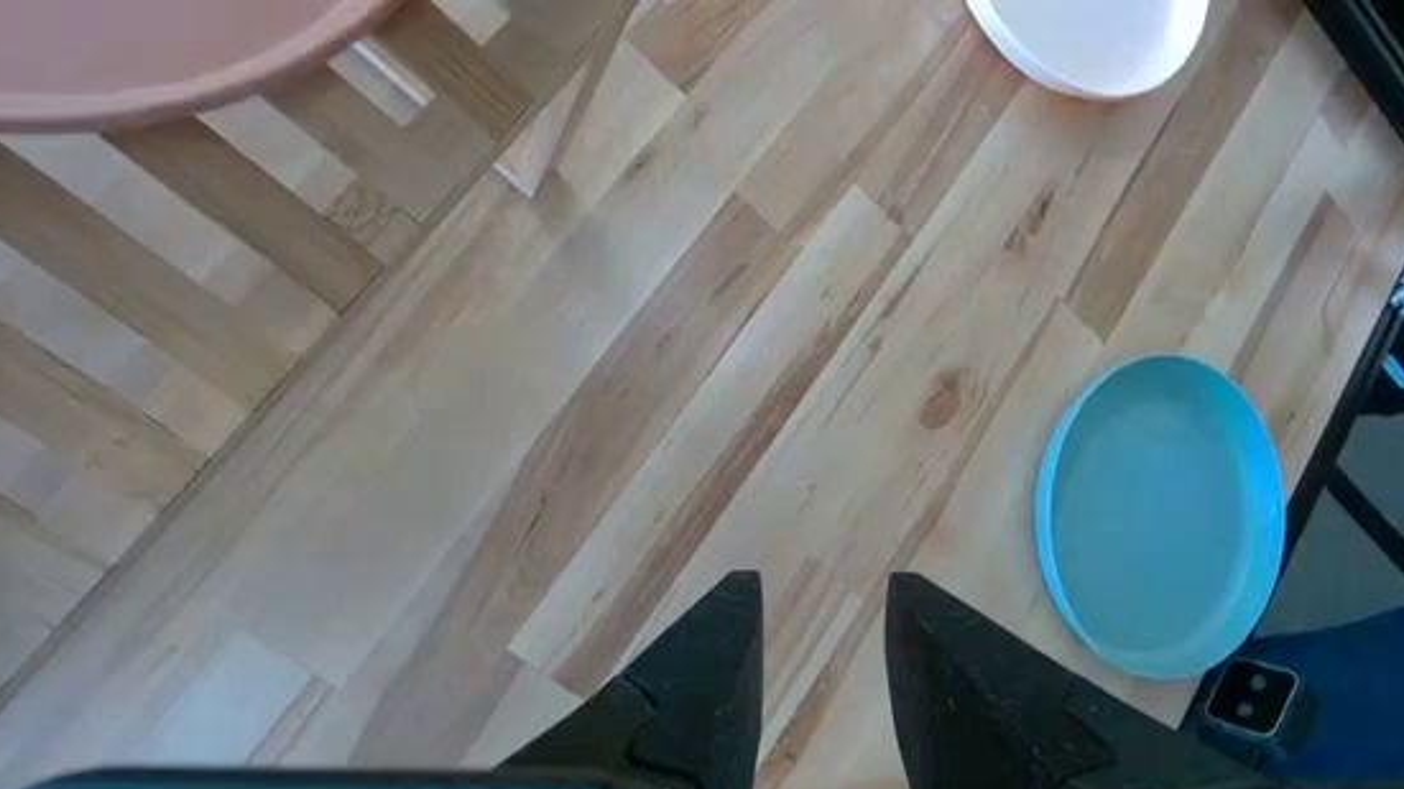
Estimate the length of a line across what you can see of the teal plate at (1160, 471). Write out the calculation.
Physical size: about 18.8 cm
Edges: (1160, 356), (1160, 677)
Apparent size = 677 - 356 = 321 px
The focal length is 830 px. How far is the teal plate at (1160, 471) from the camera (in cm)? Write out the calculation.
Distance = focal length * physical size / apparent size = 830 * 18.8 / 321 = 48.6 cm
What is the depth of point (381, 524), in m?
0.335
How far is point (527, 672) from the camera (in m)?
0.357
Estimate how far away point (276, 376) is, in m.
0.174
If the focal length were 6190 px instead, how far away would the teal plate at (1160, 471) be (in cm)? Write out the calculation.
Distance = focal length * physical size / apparent size = 6190 * 18.8 / 321 = 362.5 cm
